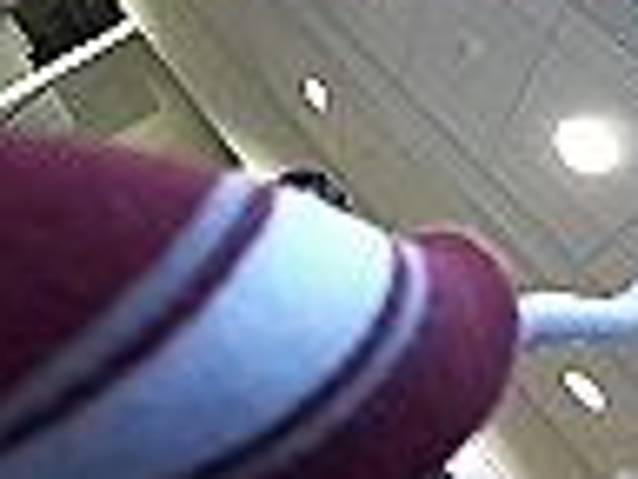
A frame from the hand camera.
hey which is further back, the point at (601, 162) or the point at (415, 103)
The point at (415, 103) lies farther out.
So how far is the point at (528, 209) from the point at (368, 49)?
Close to 101 cm.
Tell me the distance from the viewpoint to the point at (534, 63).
Depth: 213 cm.
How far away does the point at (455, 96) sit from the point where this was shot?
Approximately 254 cm.
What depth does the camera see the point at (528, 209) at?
Depth: 269 cm.
